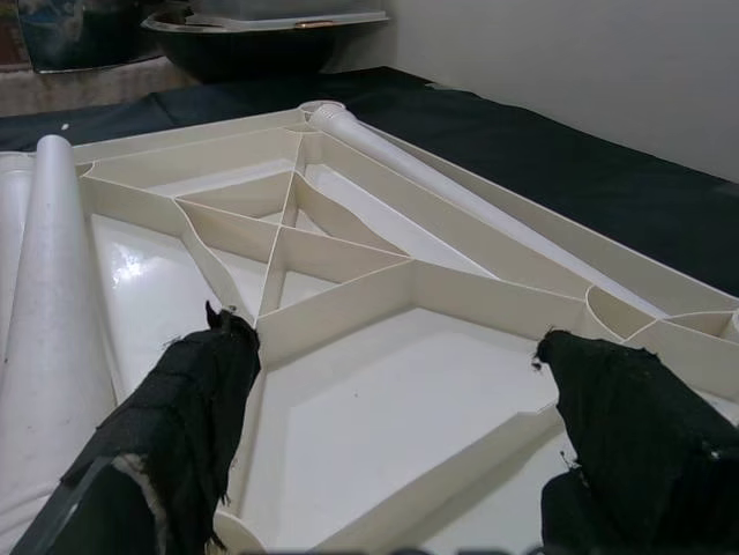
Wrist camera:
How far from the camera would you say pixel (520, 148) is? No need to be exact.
21in

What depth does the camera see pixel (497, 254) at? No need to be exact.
13in

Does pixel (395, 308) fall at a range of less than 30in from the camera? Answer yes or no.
yes

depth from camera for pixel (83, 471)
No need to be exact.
2in

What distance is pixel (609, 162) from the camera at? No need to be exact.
20in

